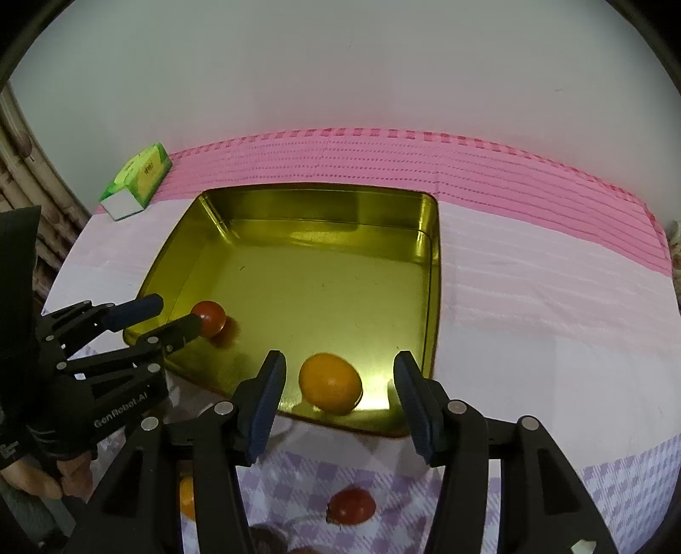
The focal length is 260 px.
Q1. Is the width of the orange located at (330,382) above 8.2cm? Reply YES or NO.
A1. NO

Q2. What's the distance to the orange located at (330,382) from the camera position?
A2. The z-distance from the camera to the orange located at (330,382) is 14.4cm.

